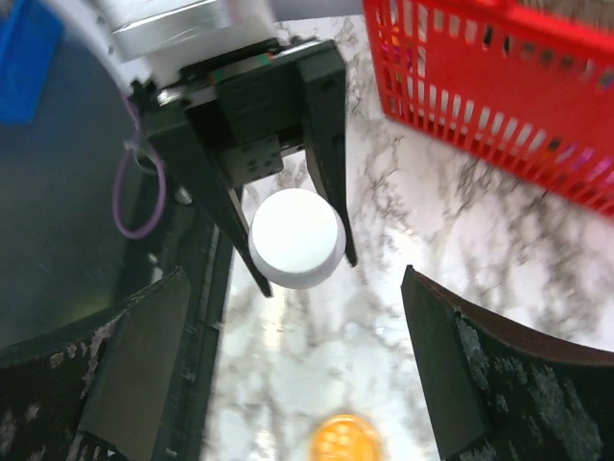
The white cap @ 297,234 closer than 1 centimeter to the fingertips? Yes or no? No.
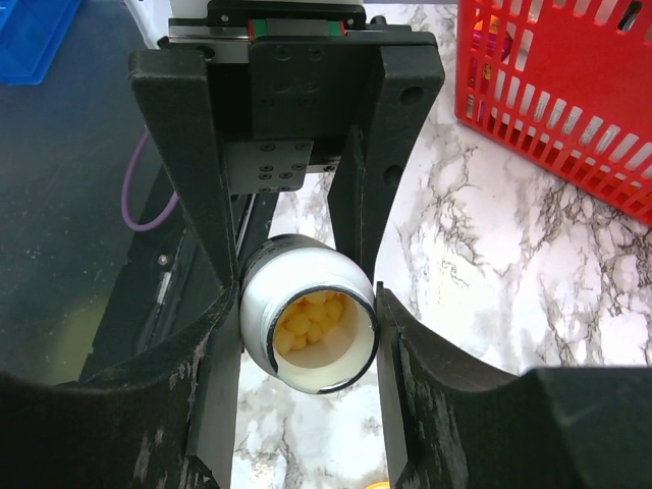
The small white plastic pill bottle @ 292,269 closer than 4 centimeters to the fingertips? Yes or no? Yes.
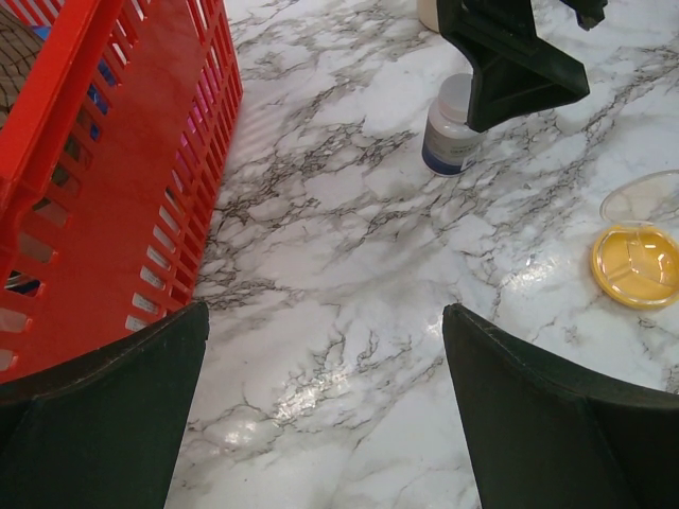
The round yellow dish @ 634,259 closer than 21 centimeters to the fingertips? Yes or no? No.
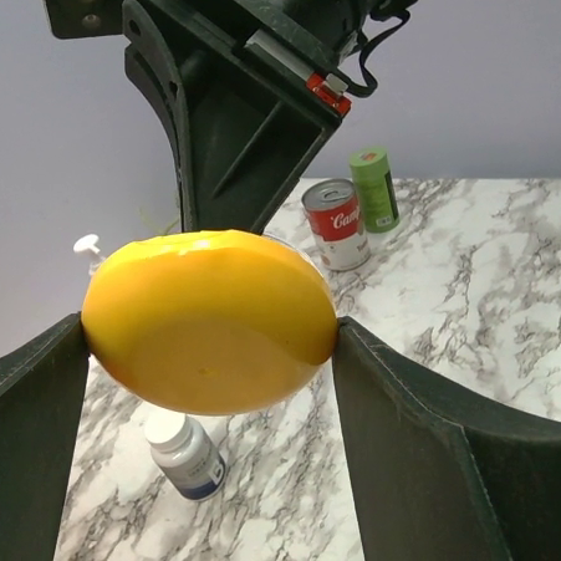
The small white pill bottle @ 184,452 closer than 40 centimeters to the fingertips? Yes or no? Yes.
